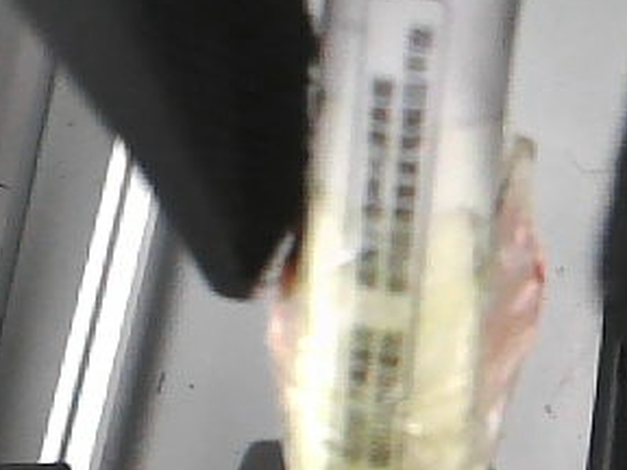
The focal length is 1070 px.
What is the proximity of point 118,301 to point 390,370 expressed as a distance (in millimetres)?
601

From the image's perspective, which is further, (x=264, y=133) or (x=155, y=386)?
(x=155, y=386)

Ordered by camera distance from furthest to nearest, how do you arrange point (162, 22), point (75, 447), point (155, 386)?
point (155, 386)
point (75, 447)
point (162, 22)

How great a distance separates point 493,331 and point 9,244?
3.377ft

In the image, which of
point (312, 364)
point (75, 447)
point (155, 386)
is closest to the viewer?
point (312, 364)

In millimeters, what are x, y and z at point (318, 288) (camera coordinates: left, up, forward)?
(0, -4, 89)

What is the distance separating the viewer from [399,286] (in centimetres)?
8.6

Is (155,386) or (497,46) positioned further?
(155,386)

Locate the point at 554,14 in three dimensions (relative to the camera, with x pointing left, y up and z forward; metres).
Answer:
(-0.247, 0.227, 1.088)

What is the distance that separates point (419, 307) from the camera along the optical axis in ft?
0.285

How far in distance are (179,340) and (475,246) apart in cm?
102.3

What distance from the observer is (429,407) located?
0.090 m

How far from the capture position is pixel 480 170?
0.084m

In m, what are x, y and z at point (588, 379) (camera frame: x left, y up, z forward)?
(-0.262, -0.138, 1.012)

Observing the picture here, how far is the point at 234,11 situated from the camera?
0.079m

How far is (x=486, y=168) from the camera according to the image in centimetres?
8.4

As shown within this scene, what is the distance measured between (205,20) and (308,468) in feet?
0.136

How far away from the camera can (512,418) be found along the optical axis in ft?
3.350

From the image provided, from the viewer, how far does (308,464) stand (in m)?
0.095

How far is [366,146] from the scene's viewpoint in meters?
0.082

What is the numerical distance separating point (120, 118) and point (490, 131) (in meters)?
0.028
